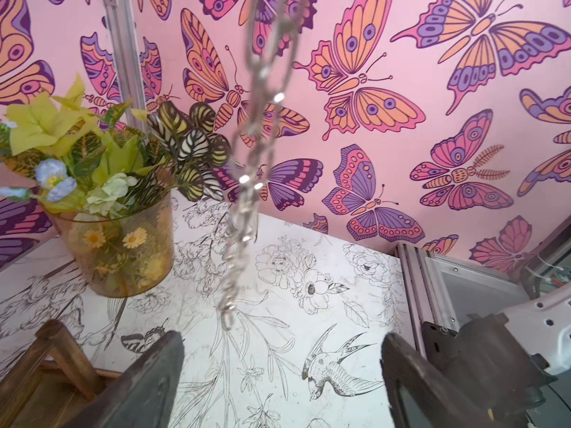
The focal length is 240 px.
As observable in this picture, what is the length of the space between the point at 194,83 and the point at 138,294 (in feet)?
1.43

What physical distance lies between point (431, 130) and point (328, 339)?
41.8 centimetres

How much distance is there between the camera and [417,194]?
1.799 ft

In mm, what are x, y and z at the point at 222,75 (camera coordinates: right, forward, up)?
(-139, 521, 286)

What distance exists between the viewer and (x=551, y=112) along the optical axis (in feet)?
1.35

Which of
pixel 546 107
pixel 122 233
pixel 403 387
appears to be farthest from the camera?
pixel 546 107

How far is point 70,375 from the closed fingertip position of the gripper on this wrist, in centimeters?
30.7

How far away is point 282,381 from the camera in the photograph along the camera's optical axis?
355mm

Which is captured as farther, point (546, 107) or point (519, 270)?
point (519, 270)

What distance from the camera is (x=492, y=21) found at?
14.64 inches

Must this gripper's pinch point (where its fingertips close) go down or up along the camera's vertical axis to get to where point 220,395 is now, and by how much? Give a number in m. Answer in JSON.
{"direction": "down", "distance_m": 0.182}

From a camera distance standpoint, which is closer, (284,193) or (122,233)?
(122,233)

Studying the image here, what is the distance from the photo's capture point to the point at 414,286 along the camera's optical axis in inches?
20.79

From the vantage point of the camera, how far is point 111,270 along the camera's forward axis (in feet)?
1.18

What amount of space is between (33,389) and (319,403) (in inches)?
14.29

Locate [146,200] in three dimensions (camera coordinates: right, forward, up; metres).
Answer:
(-0.222, 0.382, 0.020)

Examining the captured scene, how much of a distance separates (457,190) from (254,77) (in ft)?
1.60

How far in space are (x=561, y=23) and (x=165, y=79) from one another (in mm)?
724

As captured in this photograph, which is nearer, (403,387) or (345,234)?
(403,387)

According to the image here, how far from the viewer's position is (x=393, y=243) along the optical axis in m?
0.64

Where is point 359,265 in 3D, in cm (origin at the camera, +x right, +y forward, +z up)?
(16.9, 55.3, -11.1)

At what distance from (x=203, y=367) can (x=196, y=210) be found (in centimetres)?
34.3

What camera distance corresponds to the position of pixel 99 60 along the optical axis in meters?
0.50

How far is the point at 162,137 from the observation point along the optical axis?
12.28 inches

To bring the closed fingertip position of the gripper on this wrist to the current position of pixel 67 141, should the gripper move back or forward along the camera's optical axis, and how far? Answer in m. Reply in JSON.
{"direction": "forward", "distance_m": 0.171}

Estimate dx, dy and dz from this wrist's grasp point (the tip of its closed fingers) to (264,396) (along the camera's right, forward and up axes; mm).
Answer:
(-28, 241, -188)

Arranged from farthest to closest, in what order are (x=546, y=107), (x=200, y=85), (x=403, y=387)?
(x=200, y=85) → (x=546, y=107) → (x=403, y=387)
